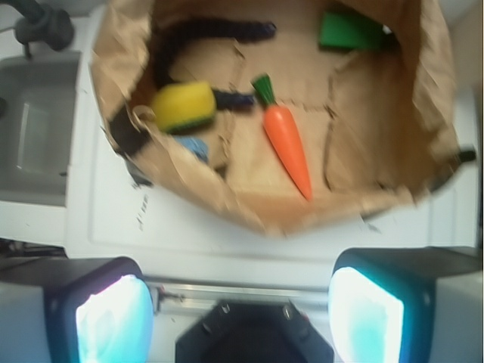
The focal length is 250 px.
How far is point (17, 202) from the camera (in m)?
0.29
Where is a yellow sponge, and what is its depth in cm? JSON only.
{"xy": [182, 106], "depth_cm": 22.4}
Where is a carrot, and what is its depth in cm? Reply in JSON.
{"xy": [280, 125], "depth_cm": 24.1}
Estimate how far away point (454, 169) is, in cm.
12.8
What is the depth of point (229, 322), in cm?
23.4
